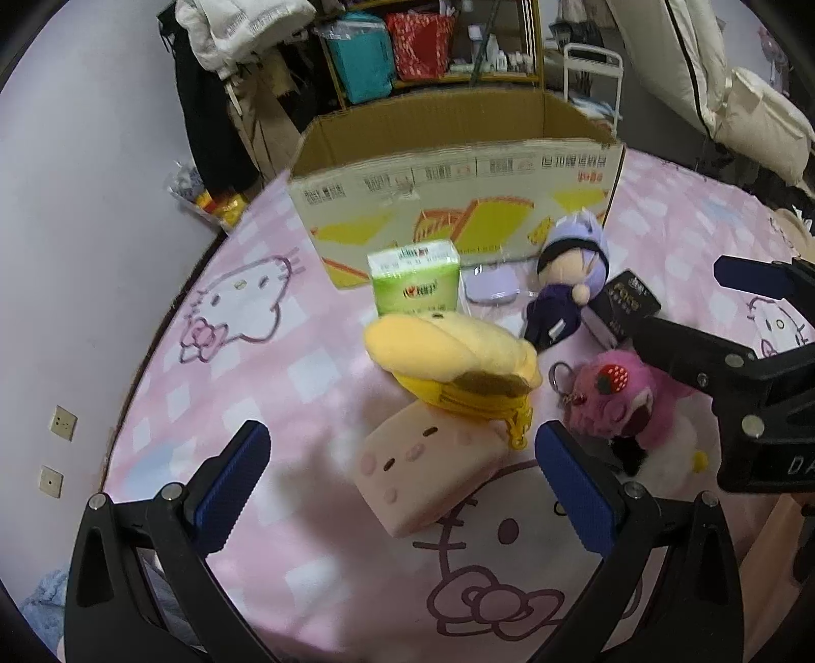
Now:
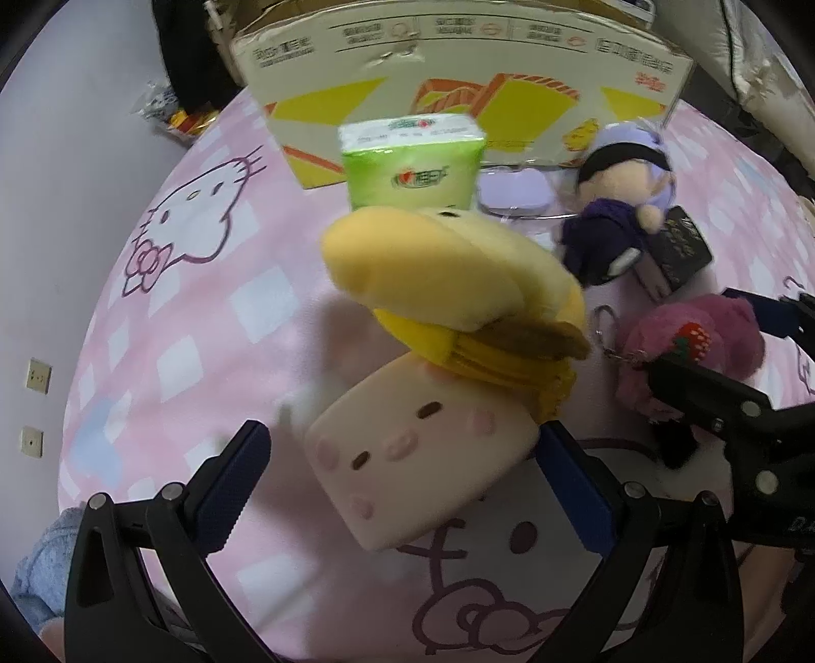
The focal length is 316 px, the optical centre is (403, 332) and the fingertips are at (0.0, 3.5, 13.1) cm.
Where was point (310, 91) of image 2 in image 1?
[343, 222]
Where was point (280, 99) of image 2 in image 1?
[322, 225]
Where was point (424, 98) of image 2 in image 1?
[422, 224]
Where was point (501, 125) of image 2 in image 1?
[478, 236]
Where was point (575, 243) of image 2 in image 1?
[532, 319]
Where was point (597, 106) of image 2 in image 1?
[549, 207]
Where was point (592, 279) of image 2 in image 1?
[543, 344]
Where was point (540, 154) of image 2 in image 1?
[511, 251]
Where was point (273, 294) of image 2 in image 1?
[320, 368]
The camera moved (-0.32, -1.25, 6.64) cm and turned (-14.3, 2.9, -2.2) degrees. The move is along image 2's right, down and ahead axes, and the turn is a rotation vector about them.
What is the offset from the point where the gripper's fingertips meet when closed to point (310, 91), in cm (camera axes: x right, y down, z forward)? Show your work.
In image 1: (343, 222)
Lens distortion: too large to triangulate
Estimated depth ≈ 11.1 cm
Right of the camera ≈ -4.4 cm
Down from the camera ≈ -11.3 cm
Offset = (right, down, depth) - fingertips = (-4.4, -11.3, 11.1) - (0.0, 3.5, 13.1) = (-4.4, -14.8, -2.0) cm
Would closing now pinch that exact spot? no
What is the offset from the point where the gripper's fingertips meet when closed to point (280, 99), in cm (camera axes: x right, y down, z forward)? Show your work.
In image 1: (322, 225)
Lens distortion: too large to triangulate
Estimated depth ≈ 11.2 cm
Right of the camera ≈ -5.9 cm
Down from the camera ≈ -11.2 cm
Offset = (right, down, depth) - fingertips = (-5.9, -11.2, 11.2) - (0.0, 3.5, 13.1) = (-5.9, -14.7, -1.9) cm
Would closing now pinch that exact spot? no
